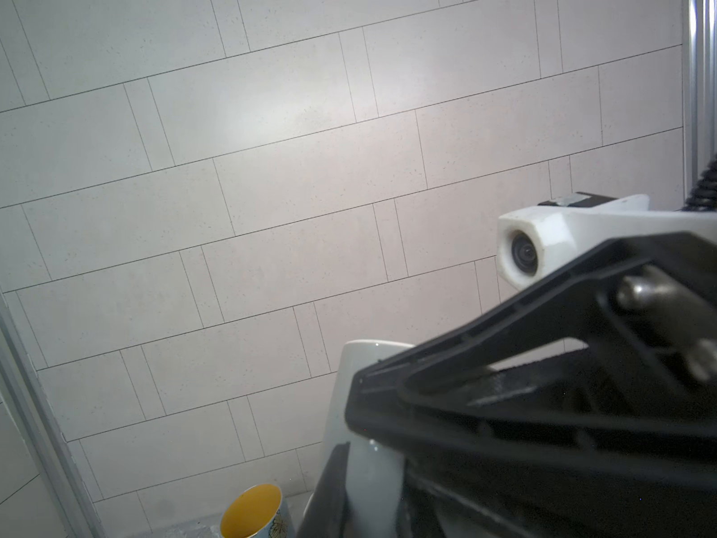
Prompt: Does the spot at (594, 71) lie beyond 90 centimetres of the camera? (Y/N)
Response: N

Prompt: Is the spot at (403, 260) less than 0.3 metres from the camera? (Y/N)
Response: N

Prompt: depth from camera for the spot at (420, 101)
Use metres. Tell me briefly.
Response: From the viewpoint of this photo, the spot at (420, 101) is 0.501 metres away.

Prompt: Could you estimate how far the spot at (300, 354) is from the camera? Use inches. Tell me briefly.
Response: The spot at (300, 354) lies at roughly 21.5 inches from the camera.

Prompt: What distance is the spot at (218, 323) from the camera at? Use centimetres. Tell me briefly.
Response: The spot at (218, 323) sits 53.4 centimetres from the camera.

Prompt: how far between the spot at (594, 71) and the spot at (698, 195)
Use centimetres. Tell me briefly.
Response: The estimated distance from the spot at (698, 195) to the spot at (594, 71) is 56.0 centimetres.

